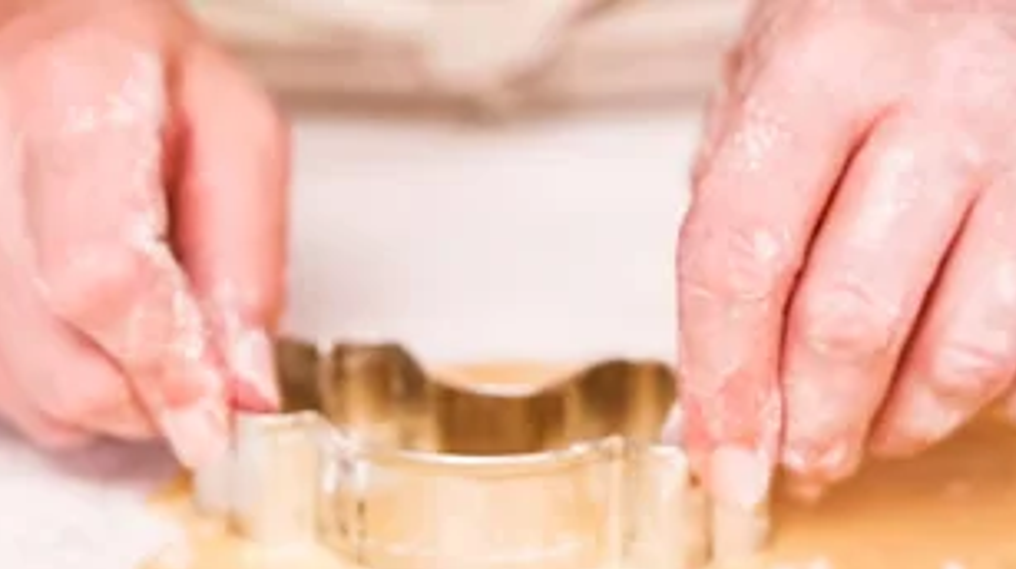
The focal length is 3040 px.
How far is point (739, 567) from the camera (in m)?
0.587
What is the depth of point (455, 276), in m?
0.728
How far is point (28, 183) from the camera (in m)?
0.596
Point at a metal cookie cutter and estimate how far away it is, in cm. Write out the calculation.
Location: (471, 474)
Opposite edges: (206, 468), (762, 514)
Span in pixels = √((762 - 206)² + (514 - 468)²) = 558 px
True span ≈ 10.8 cm
Depth = focal length × true span / span in pixels = 3040 × 10.8 / 558 = 58.8 cm
